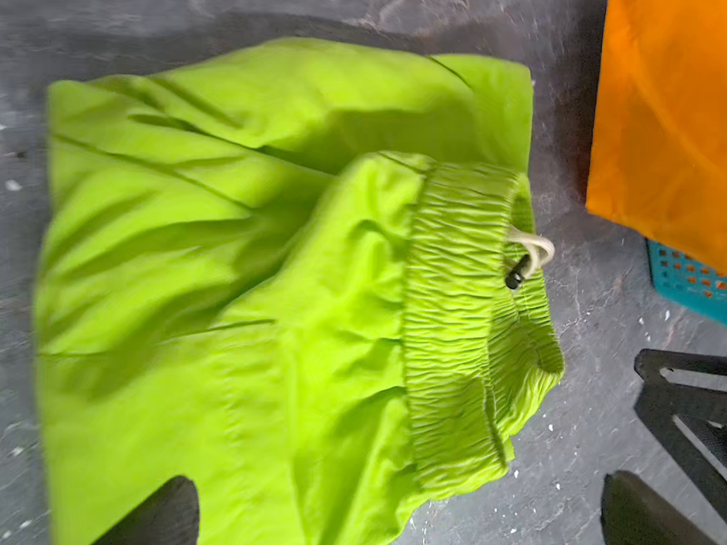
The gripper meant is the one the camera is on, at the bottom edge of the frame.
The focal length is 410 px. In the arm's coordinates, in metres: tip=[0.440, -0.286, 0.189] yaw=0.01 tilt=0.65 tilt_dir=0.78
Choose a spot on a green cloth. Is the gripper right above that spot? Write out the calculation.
Green cloth: at (289, 340)
Going straight down, the gripper lands at: (285, 387)
Offset right in the image ≈ 0.002 m
Offset up in the image ≈ 0.019 m
Image right, in the arm's axes = (cos(yaw), sin(yaw)) = (cos(0.01), sin(0.01)) = (1.000, 0.010)
Image up, in the arm's axes = (-sin(yaw), cos(yaw)) = (-0.010, 1.000)
Move = offset right · image right + offset up · image up = 0.002 · (1.000, 0.010) + 0.019 · (-0.010, 1.000) = (0.002, 0.019) m
Target = tip + move = (0.440, -0.286) + (0.002, 0.019) = (0.442, -0.267) m
Length of the move = √(0.002² + 0.019²) = 0.019 m
Lined up (within 0.02 m)? 0.019 < 0.02, so yes
